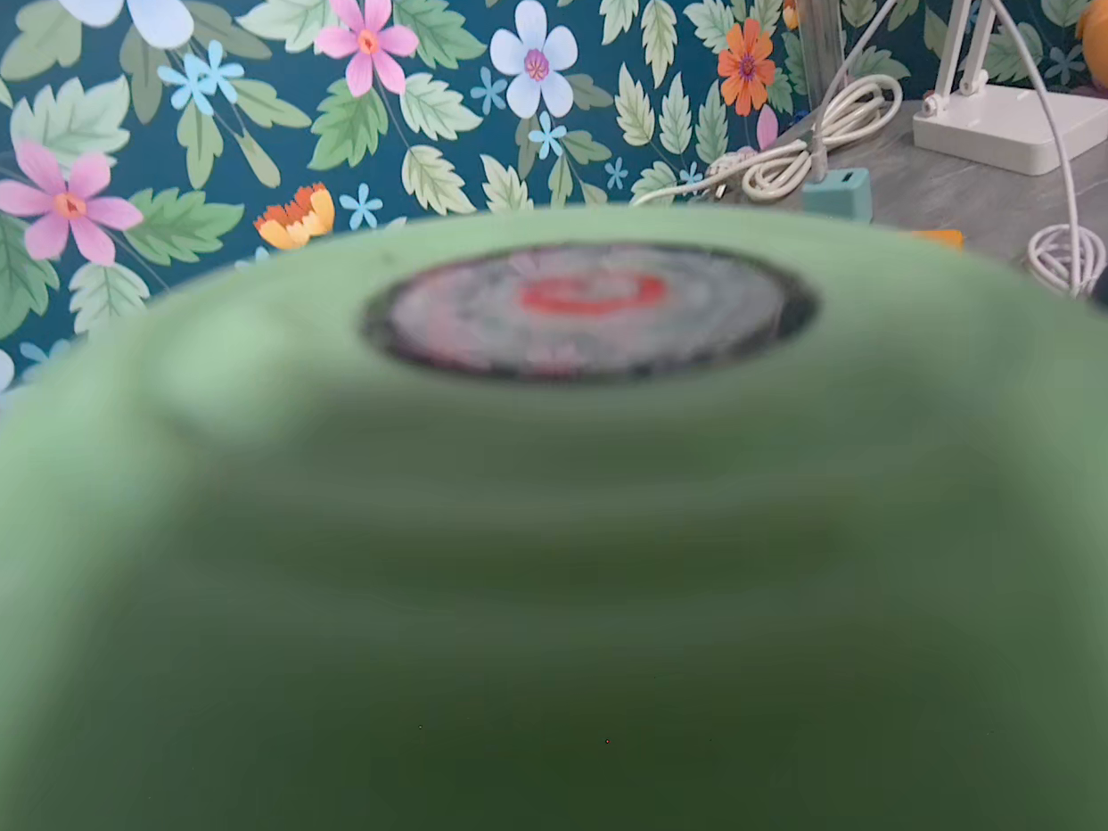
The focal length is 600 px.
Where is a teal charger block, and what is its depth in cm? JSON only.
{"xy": [836, 198], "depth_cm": 40.6}
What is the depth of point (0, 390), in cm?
40.8
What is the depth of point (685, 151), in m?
0.657
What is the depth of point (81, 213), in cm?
40.2
